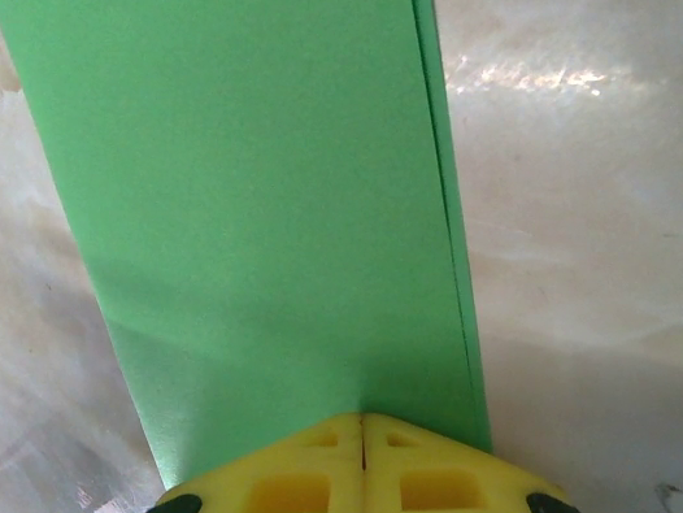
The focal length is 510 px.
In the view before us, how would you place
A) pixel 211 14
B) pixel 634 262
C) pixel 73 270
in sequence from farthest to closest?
pixel 73 270
pixel 211 14
pixel 634 262

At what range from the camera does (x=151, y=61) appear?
9.4 cm

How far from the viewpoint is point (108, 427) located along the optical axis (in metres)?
0.161

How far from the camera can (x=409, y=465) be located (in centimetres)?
7.1

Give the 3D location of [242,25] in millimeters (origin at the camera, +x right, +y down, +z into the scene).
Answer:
(-15, -36, 79)

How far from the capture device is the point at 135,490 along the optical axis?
16.5 cm

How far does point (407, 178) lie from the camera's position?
71 millimetres

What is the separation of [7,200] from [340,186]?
0.400ft

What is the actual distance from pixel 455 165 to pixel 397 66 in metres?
0.015

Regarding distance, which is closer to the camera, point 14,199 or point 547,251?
point 547,251

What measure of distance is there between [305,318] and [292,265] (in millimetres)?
10

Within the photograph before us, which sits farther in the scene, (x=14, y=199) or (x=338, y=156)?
(x=14, y=199)

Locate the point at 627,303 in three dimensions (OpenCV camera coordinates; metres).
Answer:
(0.034, 0.006, 0.060)

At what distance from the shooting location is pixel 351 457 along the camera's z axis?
7.4 centimetres

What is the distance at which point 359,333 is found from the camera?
8.6cm

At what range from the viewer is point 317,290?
0.088 meters

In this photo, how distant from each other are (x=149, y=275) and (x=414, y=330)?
6.7 centimetres

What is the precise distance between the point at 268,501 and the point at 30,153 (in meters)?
0.112

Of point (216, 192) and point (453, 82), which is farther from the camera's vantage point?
point (216, 192)

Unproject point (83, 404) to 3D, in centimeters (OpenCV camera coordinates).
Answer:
(-8.3, 4.7, 16.6)

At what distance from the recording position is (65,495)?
0.207 meters

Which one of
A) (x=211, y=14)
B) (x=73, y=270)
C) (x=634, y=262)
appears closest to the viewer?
(x=634, y=262)
